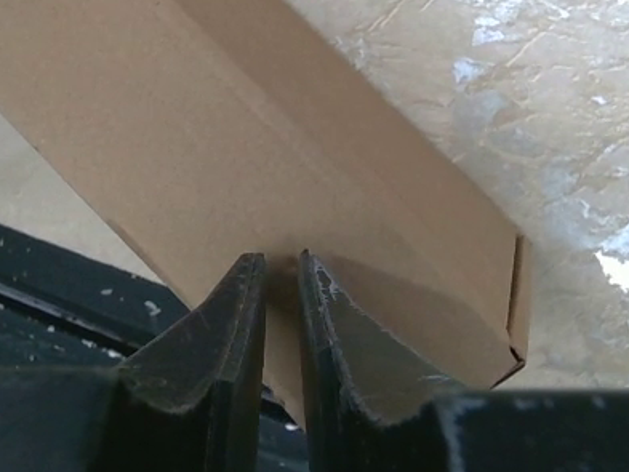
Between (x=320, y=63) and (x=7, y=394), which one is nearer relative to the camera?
(x=7, y=394)

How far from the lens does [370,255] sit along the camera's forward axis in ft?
0.495

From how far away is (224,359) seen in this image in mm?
86

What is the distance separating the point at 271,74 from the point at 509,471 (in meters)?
0.146

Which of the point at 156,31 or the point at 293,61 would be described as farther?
the point at 293,61

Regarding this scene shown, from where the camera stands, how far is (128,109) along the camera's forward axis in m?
0.153

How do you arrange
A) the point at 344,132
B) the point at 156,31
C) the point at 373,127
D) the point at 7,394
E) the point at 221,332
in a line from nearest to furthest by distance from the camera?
the point at 7,394 < the point at 221,332 < the point at 156,31 < the point at 344,132 < the point at 373,127

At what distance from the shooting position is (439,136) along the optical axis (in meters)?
0.238

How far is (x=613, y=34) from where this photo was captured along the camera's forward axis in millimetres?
215

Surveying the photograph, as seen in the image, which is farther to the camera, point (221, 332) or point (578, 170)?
point (578, 170)

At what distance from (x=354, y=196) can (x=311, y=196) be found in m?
0.010

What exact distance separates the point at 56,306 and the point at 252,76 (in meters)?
0.204

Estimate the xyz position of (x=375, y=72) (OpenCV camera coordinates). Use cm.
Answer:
(2.3, -6.2, 23.8)

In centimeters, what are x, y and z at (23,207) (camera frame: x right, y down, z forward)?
(-14.1, -1.4, 29.7)

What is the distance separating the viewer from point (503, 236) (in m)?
0.218

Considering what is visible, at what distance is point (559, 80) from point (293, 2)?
0.337 ft

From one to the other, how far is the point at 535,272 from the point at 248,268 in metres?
0.146

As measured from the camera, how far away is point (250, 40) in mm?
174

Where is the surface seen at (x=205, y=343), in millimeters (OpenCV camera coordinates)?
(-16, 15, 91)

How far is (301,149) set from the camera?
151mm

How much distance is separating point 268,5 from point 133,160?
0.094 meters

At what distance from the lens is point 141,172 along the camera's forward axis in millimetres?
154

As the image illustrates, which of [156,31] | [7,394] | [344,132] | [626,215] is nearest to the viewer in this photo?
[7,394]
